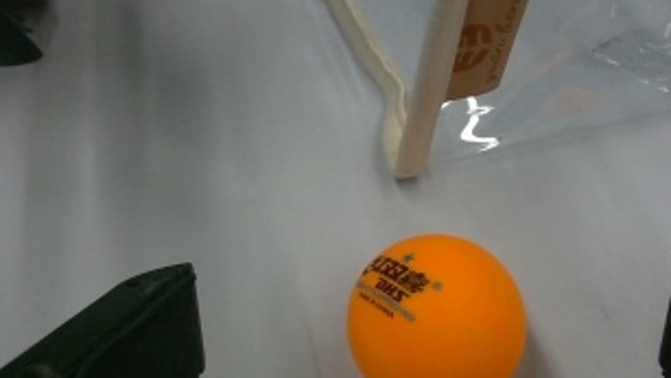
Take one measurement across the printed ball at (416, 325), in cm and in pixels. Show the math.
Physical size ≈ 3.7 cm
Opposite edges: (348, 325), (525, 325)
Size in pixels = 525 - 348 = 177 px
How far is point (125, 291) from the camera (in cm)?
7.3
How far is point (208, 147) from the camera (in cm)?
15.7
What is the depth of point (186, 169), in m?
0.15
